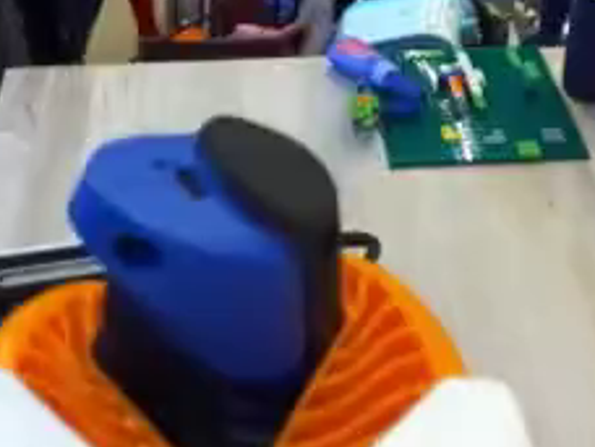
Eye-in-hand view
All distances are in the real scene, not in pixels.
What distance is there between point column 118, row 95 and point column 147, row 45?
about 180 mm

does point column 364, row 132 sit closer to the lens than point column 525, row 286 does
no

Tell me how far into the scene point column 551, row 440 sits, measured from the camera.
about 609 mm

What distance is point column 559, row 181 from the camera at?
about 796 mm

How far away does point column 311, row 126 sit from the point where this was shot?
about 845 mm

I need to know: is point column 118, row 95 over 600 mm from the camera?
yes

